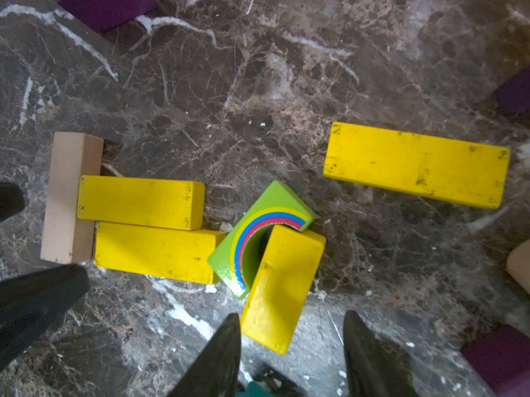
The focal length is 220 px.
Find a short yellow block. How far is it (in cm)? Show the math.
Location: (283, 285)
Endpoints: (260, 343), (301, 232)
Size in pixels = sqrt((301 - 260)**2 + (343 - 232)**2) = 118 px
True size ~ 6.0 cm
Depth = focal length * true size / size in pixels = 220 * 6.0 / 118 = 11.2 cm
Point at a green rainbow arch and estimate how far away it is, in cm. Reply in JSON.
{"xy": [260, 212], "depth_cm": 12.1}
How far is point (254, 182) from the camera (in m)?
0.151
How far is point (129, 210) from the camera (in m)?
0.150
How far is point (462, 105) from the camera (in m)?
0.130
